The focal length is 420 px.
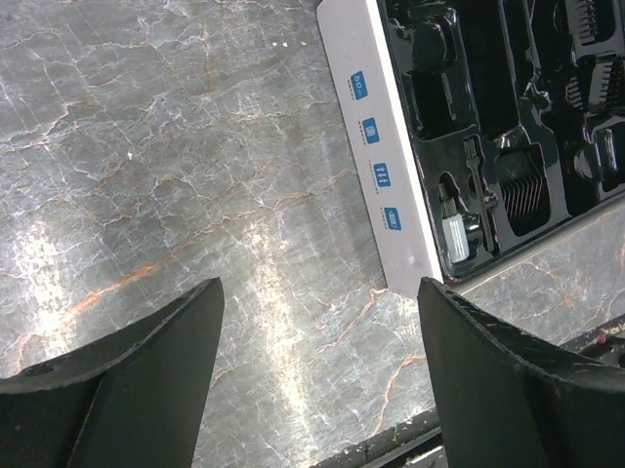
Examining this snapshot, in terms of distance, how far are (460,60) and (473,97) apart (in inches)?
1.12

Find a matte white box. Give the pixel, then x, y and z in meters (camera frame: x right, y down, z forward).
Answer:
(375,166), at (0.041, -0.044, 0.273)

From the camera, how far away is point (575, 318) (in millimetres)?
421

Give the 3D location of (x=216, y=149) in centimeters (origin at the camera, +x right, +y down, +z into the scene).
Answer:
(-5.9, -5.2, 26.1)

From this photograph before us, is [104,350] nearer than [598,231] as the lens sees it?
Yes

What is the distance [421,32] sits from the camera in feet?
0.965

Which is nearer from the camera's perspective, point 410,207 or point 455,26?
point 410,207

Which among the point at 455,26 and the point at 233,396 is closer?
the point at 233,396

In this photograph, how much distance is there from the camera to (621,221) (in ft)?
1.472

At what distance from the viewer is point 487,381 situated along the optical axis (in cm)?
8.7

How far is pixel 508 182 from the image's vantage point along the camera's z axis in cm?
30.0

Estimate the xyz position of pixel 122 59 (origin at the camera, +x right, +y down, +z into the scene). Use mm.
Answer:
(-105, -97, 237)

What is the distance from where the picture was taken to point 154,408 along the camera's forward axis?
0.088 m

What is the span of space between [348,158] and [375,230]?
0.180ft

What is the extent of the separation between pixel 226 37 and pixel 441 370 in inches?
9.09

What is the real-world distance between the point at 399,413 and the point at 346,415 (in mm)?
50

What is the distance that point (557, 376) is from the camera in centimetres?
6.5

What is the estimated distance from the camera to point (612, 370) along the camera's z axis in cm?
6.9
